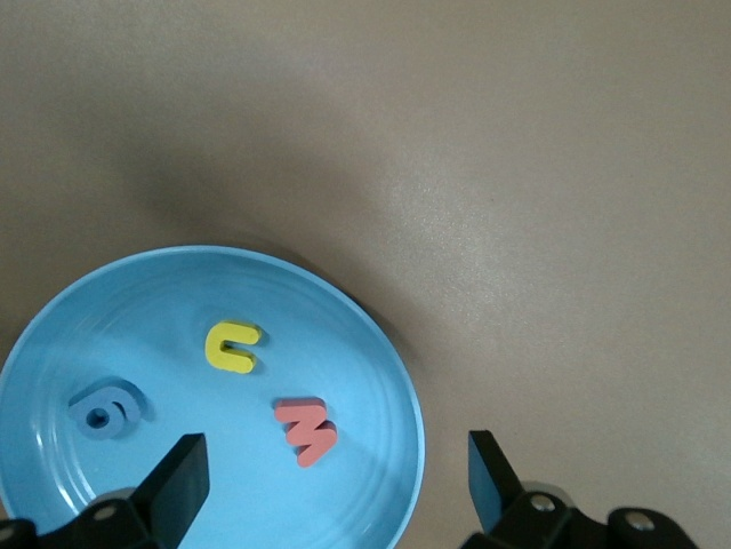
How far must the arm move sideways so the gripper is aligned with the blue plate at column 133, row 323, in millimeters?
Should be 99 mm to the left.
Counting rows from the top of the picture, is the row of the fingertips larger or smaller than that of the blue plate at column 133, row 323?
The row number is larger for the fingertips.
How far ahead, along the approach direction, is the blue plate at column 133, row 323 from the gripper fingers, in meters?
I'd say 0.047 m.
